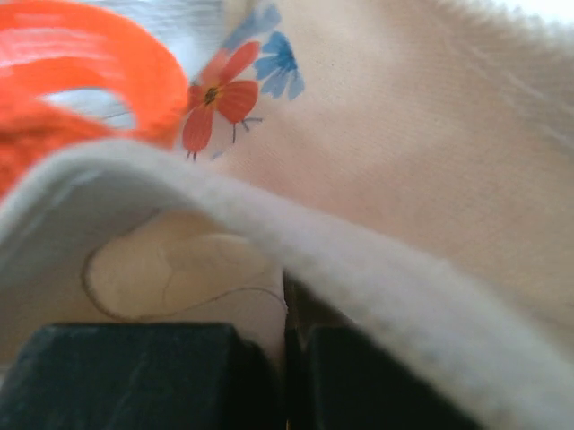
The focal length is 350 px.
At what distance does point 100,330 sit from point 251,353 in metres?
0.017

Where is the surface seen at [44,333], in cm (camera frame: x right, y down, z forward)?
(-2.4, 1.1, 3.5)

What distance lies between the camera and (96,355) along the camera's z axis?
0.108 feet

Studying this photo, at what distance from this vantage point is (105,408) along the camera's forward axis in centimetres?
3.0

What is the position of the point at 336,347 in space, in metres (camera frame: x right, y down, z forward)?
(0.005, 0.012, 0.033)

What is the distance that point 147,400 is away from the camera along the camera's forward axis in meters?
0.030

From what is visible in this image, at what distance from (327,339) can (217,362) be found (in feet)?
0.035

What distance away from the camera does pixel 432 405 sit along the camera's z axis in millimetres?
30

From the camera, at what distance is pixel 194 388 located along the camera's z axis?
31 mm

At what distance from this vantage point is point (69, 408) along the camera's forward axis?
3.0 centimetres

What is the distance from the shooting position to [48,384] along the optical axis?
0.102ft

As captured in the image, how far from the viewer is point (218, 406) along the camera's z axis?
0.103ft

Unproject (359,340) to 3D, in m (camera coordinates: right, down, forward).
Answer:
(0.007, 0.012, 0.034)

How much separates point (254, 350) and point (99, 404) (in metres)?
0.018

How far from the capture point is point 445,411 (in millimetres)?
30
